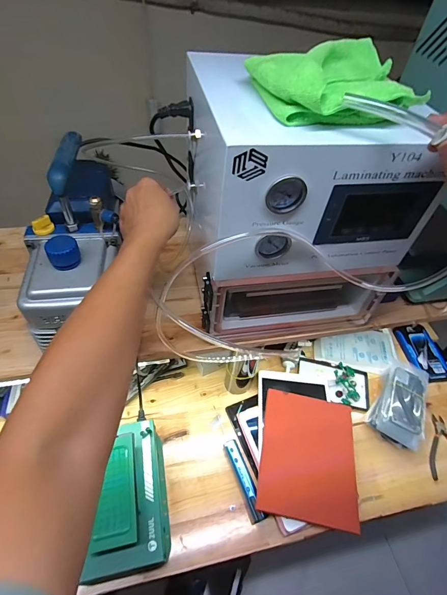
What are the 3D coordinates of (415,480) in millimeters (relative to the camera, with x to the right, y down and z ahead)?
(402, 383, 697)

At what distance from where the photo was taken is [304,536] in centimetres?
62.0

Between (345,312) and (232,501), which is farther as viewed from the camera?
(232,501)

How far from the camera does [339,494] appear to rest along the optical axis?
644mm

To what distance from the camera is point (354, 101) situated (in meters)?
0.305

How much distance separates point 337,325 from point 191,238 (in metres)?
0.296

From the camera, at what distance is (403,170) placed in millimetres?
357

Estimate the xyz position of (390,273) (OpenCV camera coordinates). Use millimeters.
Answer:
(246, -36, 492)

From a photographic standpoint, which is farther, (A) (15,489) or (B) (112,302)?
(B) (112,302)

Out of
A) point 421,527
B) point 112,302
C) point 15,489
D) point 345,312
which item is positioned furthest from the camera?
point 421,527

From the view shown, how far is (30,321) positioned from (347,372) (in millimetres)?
707

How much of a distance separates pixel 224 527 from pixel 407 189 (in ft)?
2.102

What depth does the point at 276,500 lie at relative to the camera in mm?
638

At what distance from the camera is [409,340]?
91.0 centimetres

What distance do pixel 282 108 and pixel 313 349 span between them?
665 mm

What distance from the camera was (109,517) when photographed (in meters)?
0.513

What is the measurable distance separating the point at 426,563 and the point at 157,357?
134.4 centimetres

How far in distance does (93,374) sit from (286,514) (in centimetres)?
55.2

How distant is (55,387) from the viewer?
23.7 cm

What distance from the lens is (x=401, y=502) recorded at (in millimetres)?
667

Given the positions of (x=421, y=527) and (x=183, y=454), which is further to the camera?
(x=421, y=527)

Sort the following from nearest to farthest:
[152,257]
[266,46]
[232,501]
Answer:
1. [152,257]
2. [232,501]
3. [266,46]

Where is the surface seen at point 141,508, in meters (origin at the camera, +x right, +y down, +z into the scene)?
(-0.138, 0.354, 0.558)
